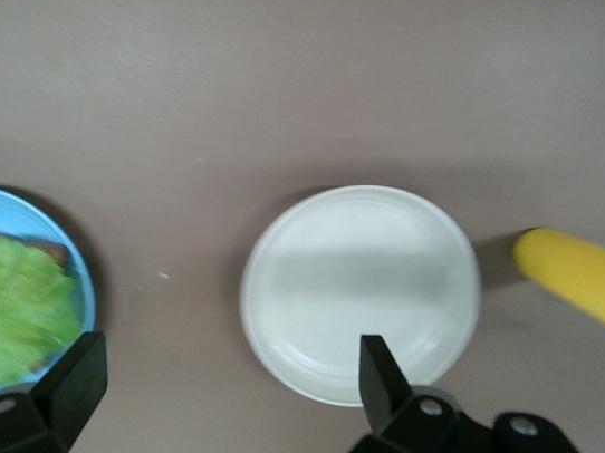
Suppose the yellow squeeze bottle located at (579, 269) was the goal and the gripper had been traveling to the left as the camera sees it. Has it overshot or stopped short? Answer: Overshot
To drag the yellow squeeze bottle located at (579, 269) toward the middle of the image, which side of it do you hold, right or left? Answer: Left
